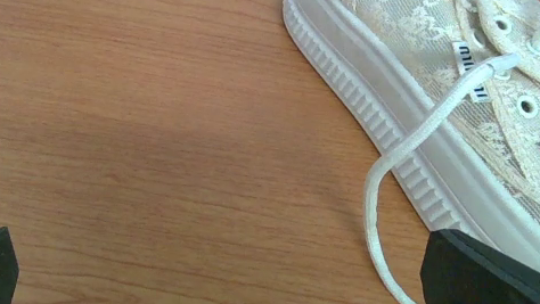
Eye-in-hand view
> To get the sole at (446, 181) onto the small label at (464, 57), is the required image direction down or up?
up
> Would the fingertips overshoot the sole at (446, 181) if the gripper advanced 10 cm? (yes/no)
Yes
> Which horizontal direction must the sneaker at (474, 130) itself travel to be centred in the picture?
left
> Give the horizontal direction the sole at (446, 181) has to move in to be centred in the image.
left
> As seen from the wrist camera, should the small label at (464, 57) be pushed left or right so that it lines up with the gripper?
left
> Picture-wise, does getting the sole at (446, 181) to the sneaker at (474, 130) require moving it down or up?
up
